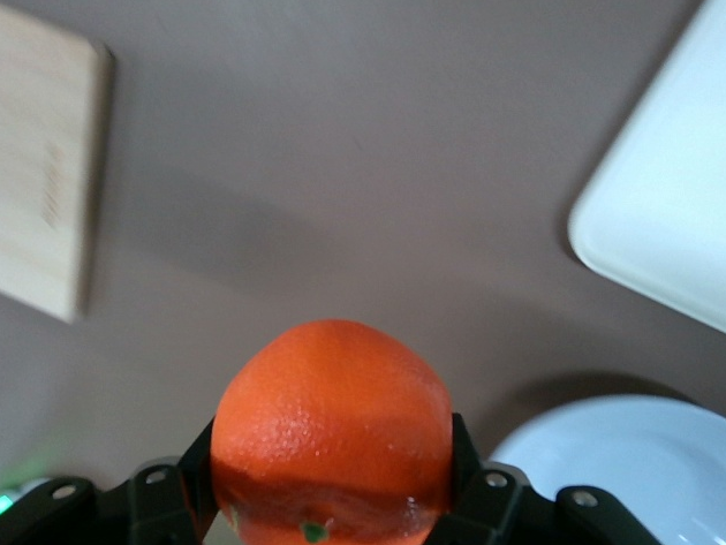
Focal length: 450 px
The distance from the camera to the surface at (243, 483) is 0.120 m.
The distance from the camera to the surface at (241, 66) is 0.321 m.
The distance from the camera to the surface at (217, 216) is 0.361 m.
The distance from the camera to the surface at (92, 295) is 0.410 m.
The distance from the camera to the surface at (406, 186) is 0.325 m.
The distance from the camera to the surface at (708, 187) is 0.283 m.
